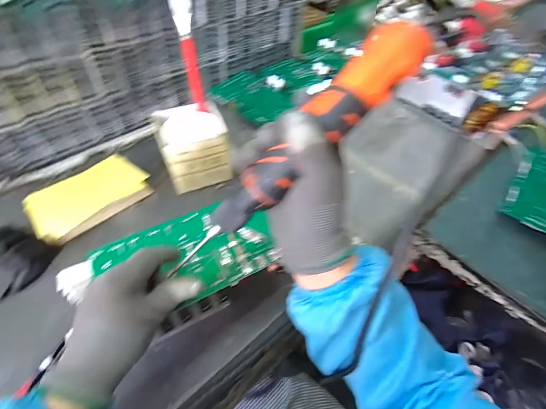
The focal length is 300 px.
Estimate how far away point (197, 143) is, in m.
0.510
